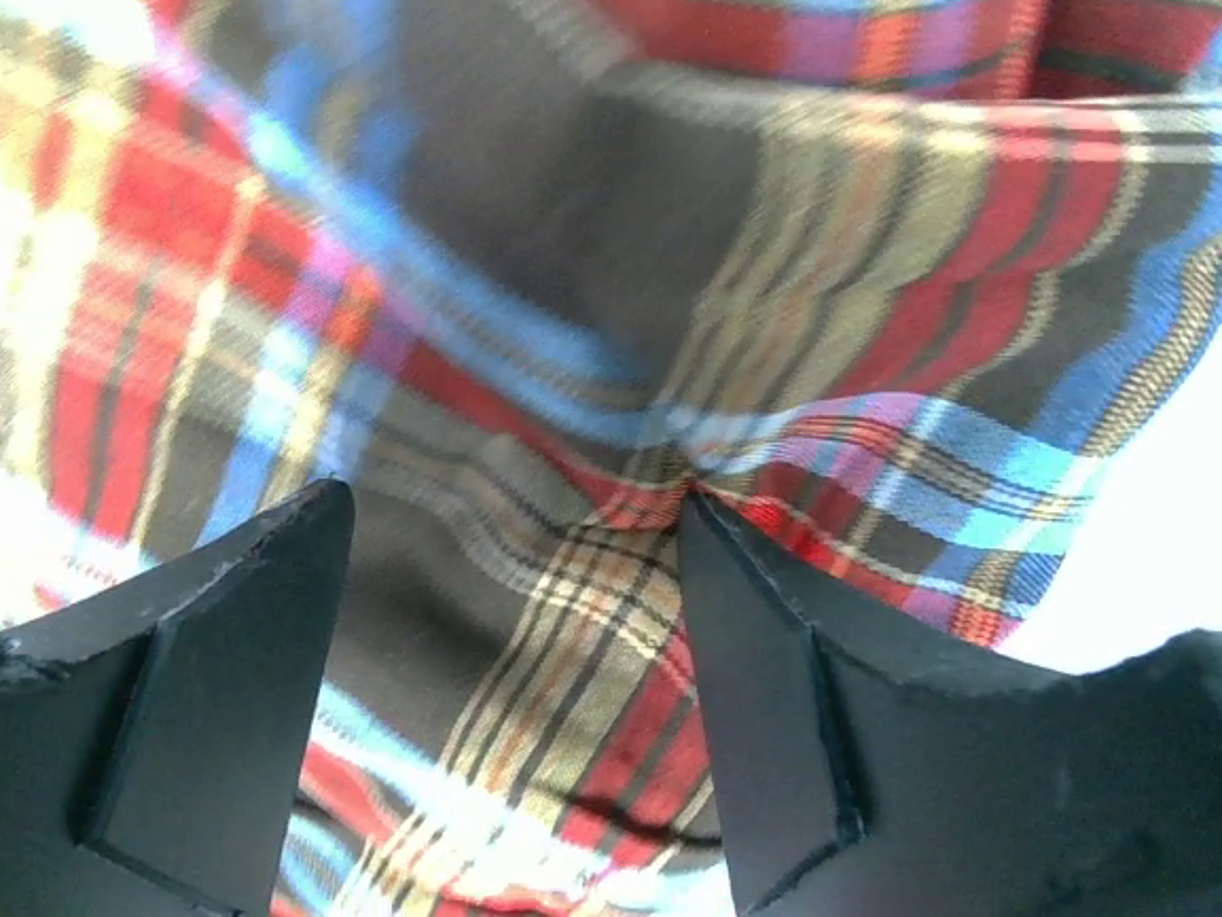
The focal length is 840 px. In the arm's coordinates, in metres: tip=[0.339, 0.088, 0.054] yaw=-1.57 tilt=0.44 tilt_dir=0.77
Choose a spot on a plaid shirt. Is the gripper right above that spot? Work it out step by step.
Plaid shirt: pixel (536, 219)
Where the gripper would land: (510, 509)
Error right in the image ≈ 0.007 m
Error up in the image ≈ 0.057 m
Image right, in the arm's axes = (cos(yaw), sin(yaw)) = (cos(-1.57), sin(-1.57)) = (0.001, -1.000)
Image up, in the arm's axes = (-sin(yaw), cos(yaw)) = (1.000, 0.001)
Move = error right * image right + error up * image up = 0.007 * (0.001, -1.000) + 0.057 * (1.000, 0.001) = (0.057, -0.007) m
Goal = tip + move = (0.339, 0.088) + (0.057, -0.007) = (0.396, 0.081) m
Length of the move = sqrt(0.057^2 + (-0.007)^2) = 0.057 m
Lined up (within 0.02 m)? 0.057 >= 0.02, so no
